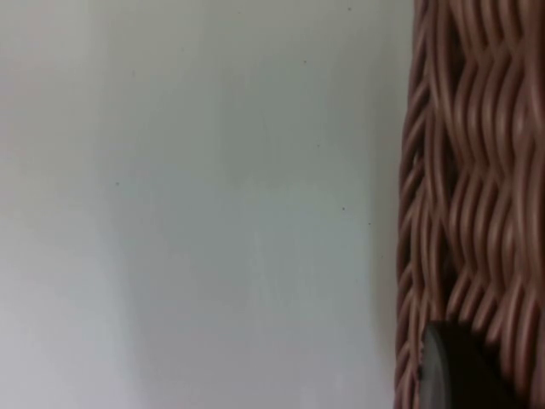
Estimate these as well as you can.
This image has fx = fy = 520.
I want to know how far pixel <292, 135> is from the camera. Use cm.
22.4 cm.
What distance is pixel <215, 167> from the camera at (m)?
0.216 m.
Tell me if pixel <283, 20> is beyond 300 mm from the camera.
No.
